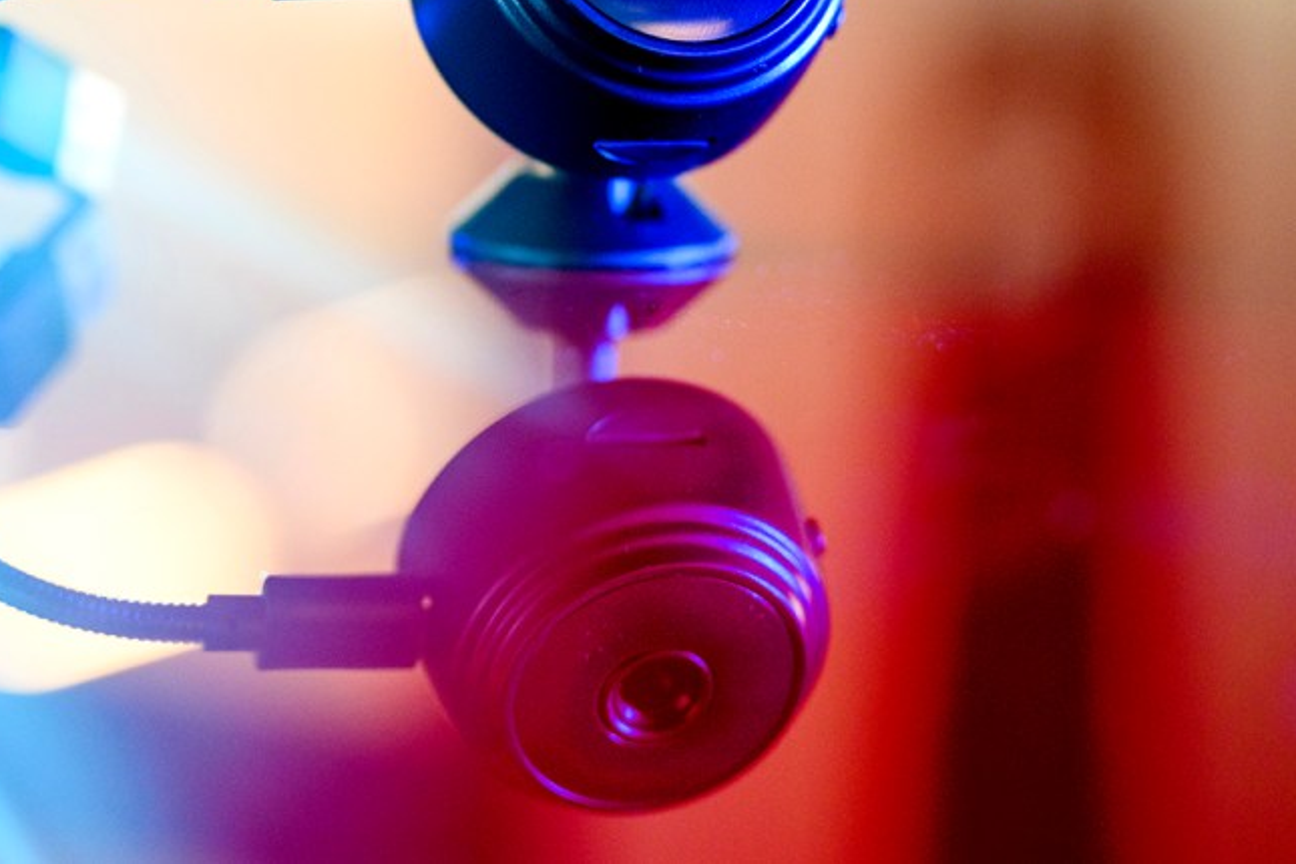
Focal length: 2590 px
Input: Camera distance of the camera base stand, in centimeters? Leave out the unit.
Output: 26.8
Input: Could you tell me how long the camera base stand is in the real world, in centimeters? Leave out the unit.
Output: 2.9
